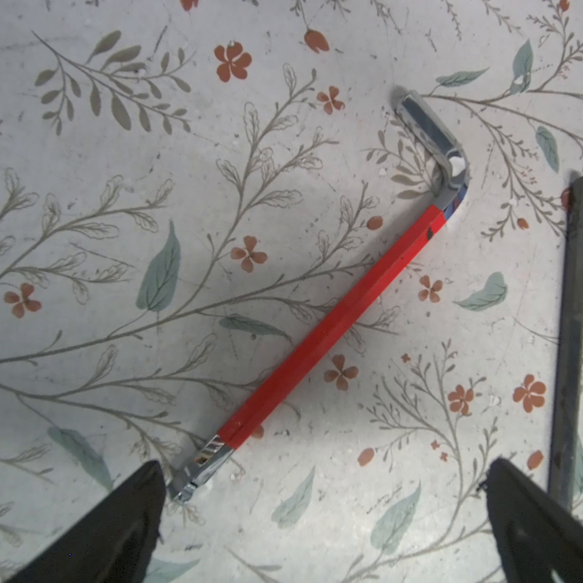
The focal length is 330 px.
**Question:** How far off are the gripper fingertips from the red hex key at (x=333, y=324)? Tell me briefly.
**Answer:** Estimated at 0.056 metres.

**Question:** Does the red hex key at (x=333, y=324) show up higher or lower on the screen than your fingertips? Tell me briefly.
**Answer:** In the shot, the red hex key at (x=333, y=324) appears higher than the fingertips.

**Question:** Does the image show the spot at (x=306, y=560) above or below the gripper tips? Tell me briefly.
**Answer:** In the image, the spot at (x=306, y=560) is below the gripper tips.

